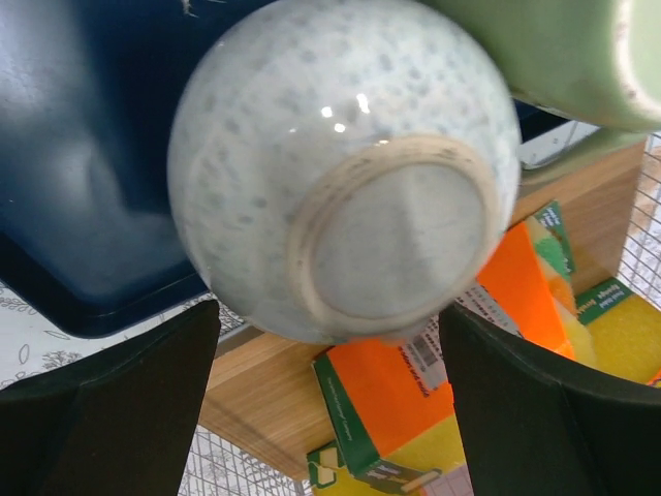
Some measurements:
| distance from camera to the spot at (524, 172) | 15.1 centimeters |
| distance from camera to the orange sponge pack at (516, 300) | 18.7 centimeters |
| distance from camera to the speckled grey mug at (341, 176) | 7.6 centimeters |
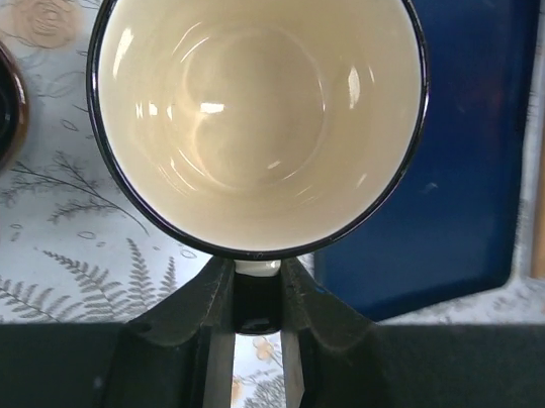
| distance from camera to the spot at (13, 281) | 20.1 centimeters |
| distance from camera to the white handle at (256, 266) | 12.1 centimeters |
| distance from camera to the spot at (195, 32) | 11.9 centimeters |
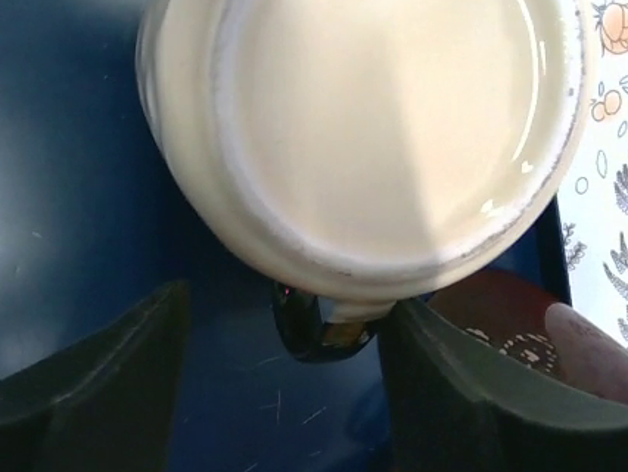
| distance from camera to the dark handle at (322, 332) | 12.5 centimeters |
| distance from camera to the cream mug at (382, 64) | 9.5 centimeters |
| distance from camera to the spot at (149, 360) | 10.4 centimeters |
